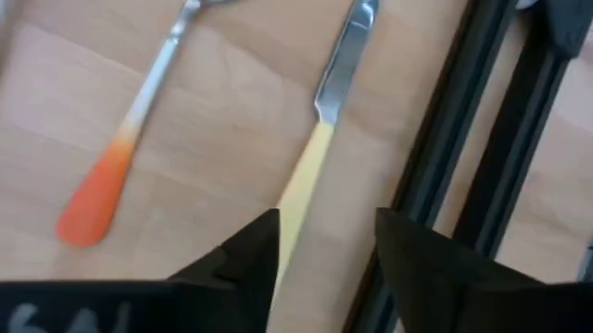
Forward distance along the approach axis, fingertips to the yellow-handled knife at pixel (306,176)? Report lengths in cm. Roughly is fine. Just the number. 6
